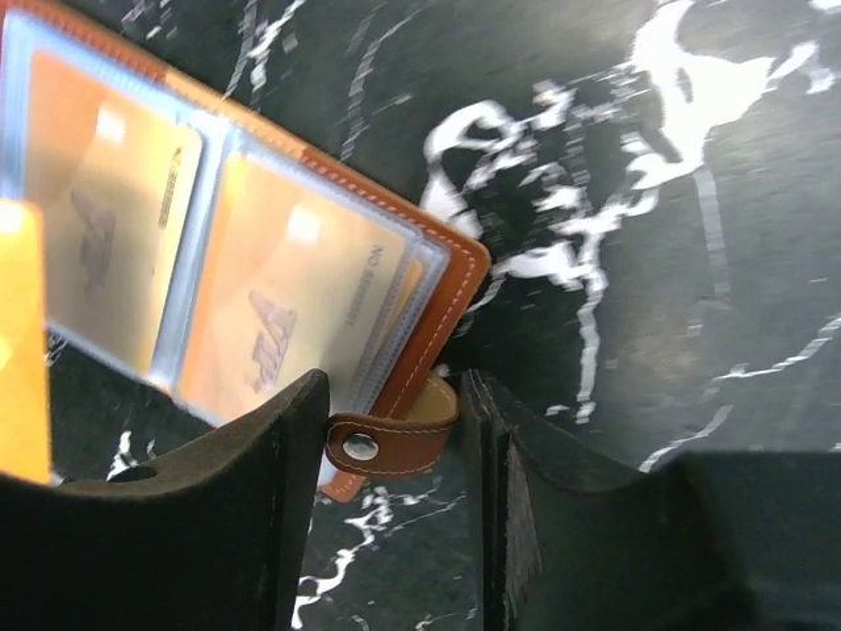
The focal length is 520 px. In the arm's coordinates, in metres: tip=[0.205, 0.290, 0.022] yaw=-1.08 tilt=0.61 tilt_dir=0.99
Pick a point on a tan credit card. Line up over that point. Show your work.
Tan credit card: pixel (112, 164)
Where the gripper would land: (393, 378)
Offset right in the picture ≈ -0.083 m
Offset up in the picture ≈ 0.058 m
Picture right, in the arm's axes = (cos(yaw), sin(yaw)) = (cos(-1.08), sin(-1.08)) = (0.471, -0.882)
Picture up, in the arm's axes = (-sin(yaw), cos(yaw)) = (0.882, 0.471)
Move = offset right · picture right + offset up · picture up = -0.083 · (0.471, -0.882) + 0.058 · (0.882, 0.471) = (0.012, 0.101) m
Target = tip + move = (0.205, 0.290) + (0.012, 0.101) = (0.217, 0.391) m
Distance to move = √(0.012² + 0.101²) = 0.102 m
Lined up before the move (within 0.02 m)? 0.102 ≥ 0.02, so no
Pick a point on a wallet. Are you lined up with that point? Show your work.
Wallet: pixel (224, 259)
Where the gripper would land: (393, 378)
Offset right in the picture ≈ -0.050 m
Offset up in the picture ≈ 0.032 m
Picture right, in the arm's axes = (cos(yaw), sin(yaw)) = (cos(-1.08), sin(-1.08)) = (0.471, -0.882)
Picture up, in the arm's axes = (-sin(yaw), cos(yaw)) = (0.882, 0.471)
Move = offset right · picture right + offset up · picture up = -0.050 · (0.471, -0.882) + 0.032 · (0.882, 0.471) = (0.005, 0.059) m
Target = tip + move = (0.205, 0.290) + (0.005, 0.059) = (0.210, 0.349) m
Distance to move = √(0.005² + 0.059²) = 0.059 m
Lined up (within 0.02 m)? 0.059 ≥ 0.02, so no
